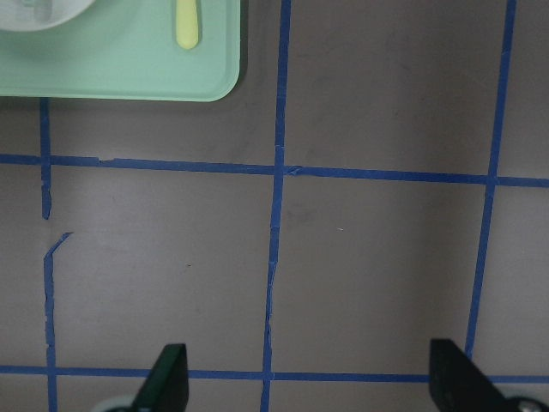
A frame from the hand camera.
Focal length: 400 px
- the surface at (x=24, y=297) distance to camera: 44.1 cm.
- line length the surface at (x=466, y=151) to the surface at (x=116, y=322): 43.6 cm.
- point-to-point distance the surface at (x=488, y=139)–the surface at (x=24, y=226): 51.6 cm.
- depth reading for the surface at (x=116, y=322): 45.1 cm.
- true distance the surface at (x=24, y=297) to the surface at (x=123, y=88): 25.5 cm.
